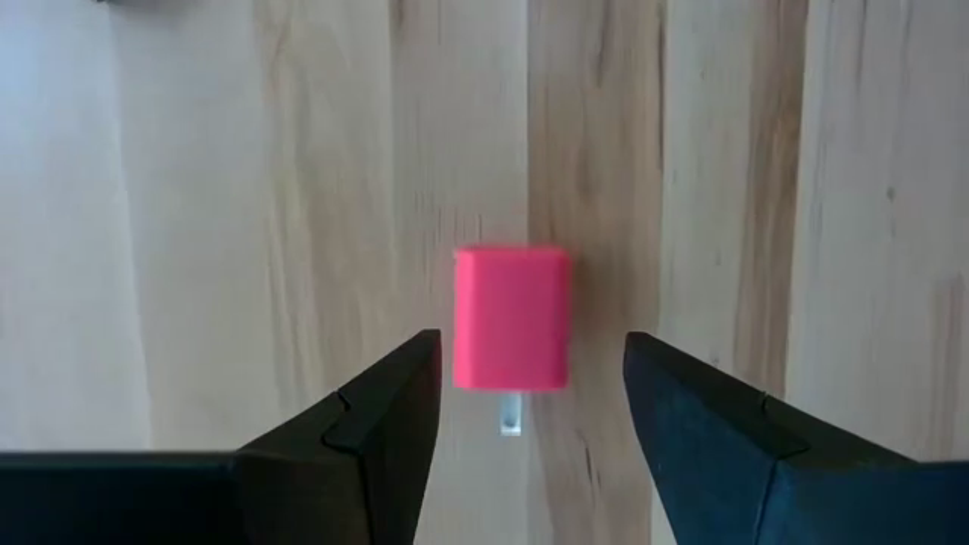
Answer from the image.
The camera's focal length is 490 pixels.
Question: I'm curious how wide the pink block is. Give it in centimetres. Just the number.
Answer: 3

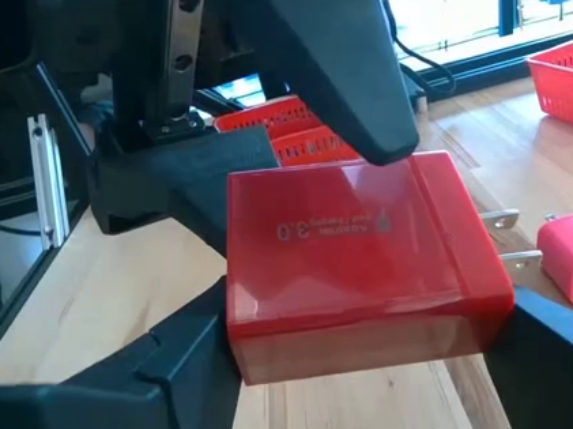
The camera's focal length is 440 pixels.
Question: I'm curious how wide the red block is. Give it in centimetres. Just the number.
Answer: 5

